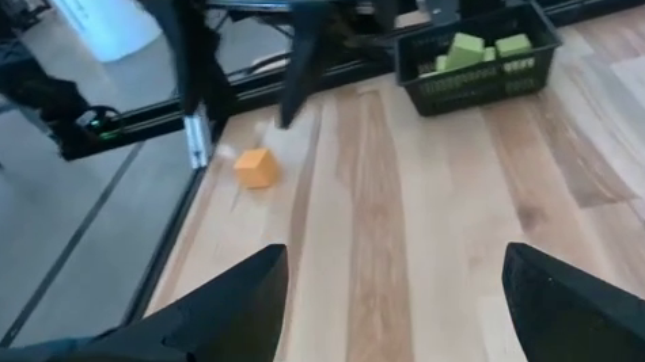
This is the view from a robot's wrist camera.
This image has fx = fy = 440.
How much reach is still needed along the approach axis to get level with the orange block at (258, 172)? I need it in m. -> 0.33
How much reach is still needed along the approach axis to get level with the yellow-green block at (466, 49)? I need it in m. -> 0.38
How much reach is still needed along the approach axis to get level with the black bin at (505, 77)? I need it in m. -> 0.34
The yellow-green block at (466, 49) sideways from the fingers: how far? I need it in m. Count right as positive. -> 0.10
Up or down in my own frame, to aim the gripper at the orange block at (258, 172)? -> down
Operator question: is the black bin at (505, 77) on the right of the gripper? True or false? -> true
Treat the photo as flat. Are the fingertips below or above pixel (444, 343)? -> above
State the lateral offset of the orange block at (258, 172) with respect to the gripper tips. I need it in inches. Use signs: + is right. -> -4
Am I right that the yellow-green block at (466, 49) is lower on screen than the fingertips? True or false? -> false
